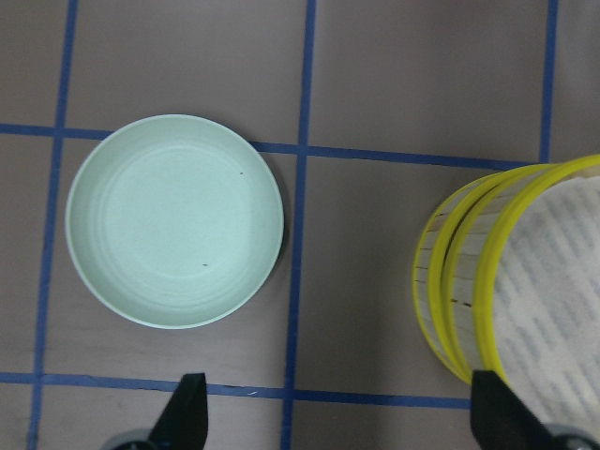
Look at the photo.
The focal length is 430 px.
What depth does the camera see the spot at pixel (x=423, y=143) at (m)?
around 0.442 m

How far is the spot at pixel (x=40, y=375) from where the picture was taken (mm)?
around 421 mm

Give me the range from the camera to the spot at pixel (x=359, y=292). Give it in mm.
around 433 mm

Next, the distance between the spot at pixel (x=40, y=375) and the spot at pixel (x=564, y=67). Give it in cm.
around 61.5 cm

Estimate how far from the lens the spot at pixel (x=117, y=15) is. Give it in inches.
around 17.4 in

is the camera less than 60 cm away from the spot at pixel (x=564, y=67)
yes

